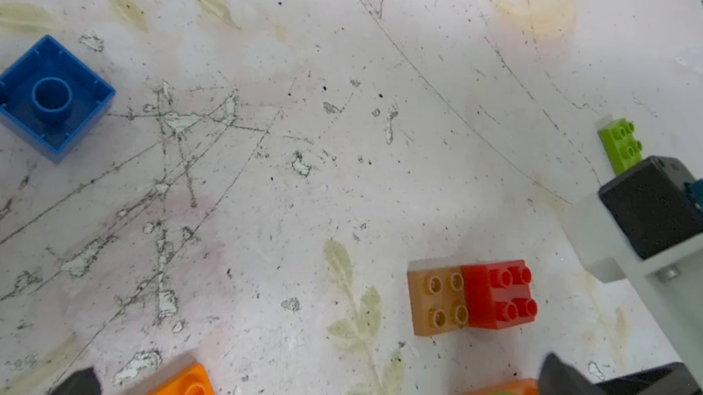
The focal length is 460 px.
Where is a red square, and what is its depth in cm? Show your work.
Location: (497, 285)
Edges: (466, 299), (529, 290)
Size in pixels = sqrt((529 - 466)^2 + (299 - 290)^2) = 64 px
True size: about 3.6 cm
Distance from the camera = focal length * true size / size in pixels = 460 * 3.6 / 64 = 25.9 cm
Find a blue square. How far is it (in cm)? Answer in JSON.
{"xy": [48, 98], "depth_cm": 17.4}
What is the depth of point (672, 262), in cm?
16.5
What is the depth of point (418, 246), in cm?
26.4
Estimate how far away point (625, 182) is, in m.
0.18
